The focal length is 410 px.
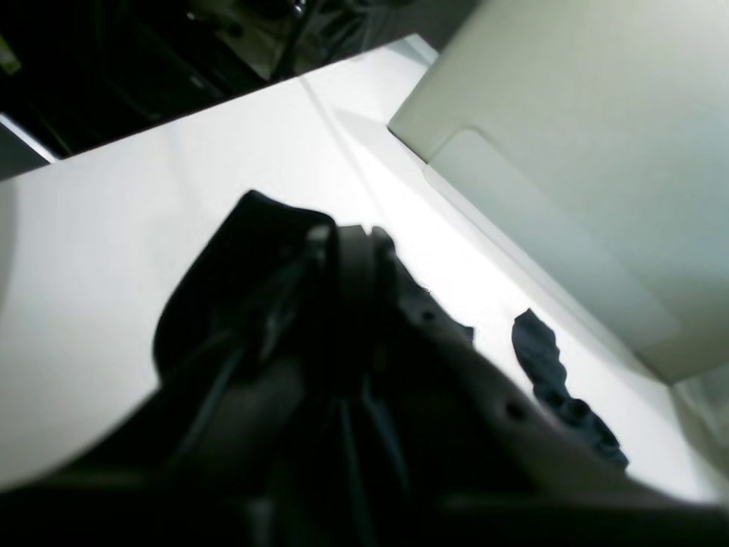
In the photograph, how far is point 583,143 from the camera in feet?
2.30

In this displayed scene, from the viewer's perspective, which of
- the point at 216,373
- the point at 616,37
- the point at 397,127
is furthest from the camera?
the point at 397,127

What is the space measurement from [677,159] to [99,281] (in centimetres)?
79.9

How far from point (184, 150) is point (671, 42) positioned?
67.5cm

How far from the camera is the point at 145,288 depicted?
12.51 inches

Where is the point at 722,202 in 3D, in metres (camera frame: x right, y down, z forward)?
(0.559, -0.111, 0.674)

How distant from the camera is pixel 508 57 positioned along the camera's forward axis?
67.9 cm

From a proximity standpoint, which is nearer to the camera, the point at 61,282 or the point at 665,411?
the point at 61,282

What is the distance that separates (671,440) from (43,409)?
33.49 inches

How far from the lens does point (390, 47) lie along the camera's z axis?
1.19 m

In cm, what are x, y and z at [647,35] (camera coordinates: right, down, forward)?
(40.0, -33.8, 60.6)

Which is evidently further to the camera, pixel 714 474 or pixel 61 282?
pixel 714 474

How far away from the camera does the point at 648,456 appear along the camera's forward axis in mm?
615

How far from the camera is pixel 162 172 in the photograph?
15.83 inches

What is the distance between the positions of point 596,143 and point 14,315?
78.5cm

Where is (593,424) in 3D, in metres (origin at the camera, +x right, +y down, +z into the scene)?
(0.298, 0.197, 0.553)

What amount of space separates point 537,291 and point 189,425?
749 mm

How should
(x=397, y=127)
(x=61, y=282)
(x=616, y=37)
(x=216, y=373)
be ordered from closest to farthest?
(x=216, y=373)
(x=61, y=282)
(x=616, y=37)
(x=397, y=127)

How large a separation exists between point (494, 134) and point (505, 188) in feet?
0.32

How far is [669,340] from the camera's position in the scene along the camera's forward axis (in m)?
0.81

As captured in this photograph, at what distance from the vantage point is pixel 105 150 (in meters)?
0.38

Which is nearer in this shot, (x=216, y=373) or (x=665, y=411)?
(x=216, y=373)

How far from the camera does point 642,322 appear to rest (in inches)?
31.72
